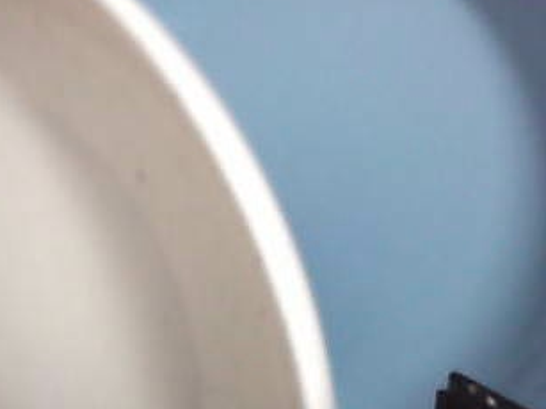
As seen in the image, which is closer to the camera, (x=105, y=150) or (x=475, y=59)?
(x=105, y=150)

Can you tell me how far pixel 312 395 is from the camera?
12.0 cm

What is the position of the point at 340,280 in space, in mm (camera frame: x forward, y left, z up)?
(269, -22, -25)

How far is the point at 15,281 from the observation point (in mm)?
188

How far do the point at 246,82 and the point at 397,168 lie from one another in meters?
0.058

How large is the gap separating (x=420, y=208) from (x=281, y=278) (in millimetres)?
144

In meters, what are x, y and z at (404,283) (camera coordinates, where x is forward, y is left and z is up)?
(0.261, -0.041, -0.025)

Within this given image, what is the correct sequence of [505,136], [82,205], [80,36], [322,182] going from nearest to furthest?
1. [80,36]
2. [82,205]
3. [505,136]
4. [322,182]

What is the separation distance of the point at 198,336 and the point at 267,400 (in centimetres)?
2.7

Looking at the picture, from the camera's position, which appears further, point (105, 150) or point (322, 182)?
point (322, 182)

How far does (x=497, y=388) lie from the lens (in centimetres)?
24.3

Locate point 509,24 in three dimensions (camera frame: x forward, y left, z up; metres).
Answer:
(0.249, -0.069, 0.053)

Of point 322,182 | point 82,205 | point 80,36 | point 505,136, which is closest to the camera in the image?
point 80,36

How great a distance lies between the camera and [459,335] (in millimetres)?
252

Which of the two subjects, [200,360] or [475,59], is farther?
[475,59]

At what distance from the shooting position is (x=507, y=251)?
0.246 metres

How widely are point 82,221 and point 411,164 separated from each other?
121 millimetres

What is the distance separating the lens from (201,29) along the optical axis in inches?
10.71

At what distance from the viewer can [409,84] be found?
261 mm

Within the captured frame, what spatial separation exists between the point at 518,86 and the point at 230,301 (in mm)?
141

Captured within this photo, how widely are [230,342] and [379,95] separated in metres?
0.138

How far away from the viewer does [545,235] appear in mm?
240

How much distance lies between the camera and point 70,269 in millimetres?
180
